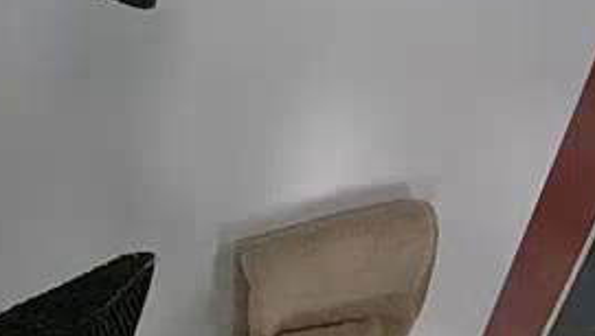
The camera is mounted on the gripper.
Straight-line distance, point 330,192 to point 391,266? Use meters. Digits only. 0.097
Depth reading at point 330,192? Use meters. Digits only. 0.376
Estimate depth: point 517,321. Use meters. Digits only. 2.798
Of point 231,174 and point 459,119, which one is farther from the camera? point 459,119
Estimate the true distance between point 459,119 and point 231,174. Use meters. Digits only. 0.212
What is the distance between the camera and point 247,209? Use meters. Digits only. 0.344
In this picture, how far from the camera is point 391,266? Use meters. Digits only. 0.416
